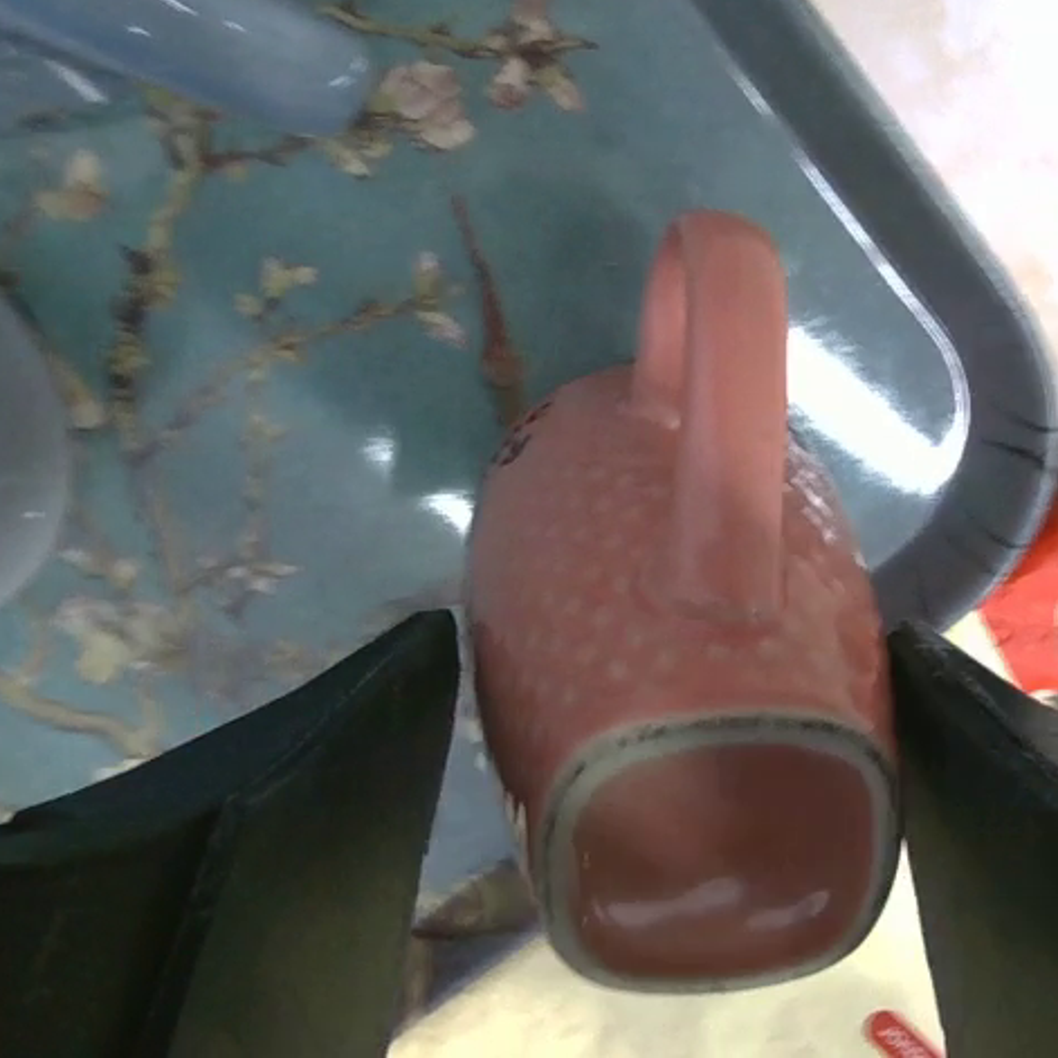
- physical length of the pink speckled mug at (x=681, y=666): 3.2 in
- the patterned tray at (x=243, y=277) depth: 6.4 in
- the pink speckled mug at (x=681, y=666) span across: 1.9 in
